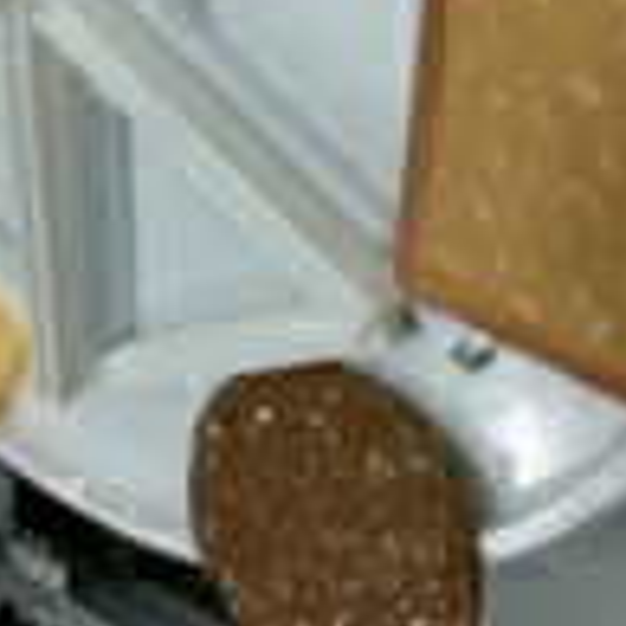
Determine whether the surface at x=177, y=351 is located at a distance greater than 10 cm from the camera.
yes
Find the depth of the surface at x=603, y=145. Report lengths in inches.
That's 4.8 in.
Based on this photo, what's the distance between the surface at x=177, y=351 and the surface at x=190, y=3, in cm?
Just about 7.1 cm.
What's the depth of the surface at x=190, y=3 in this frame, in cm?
I'd say 16.9 cm.
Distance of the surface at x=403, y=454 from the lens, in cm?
I'd estimate 18.0 cm.
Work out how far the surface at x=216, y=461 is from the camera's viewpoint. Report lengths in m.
That's 0.211 m.
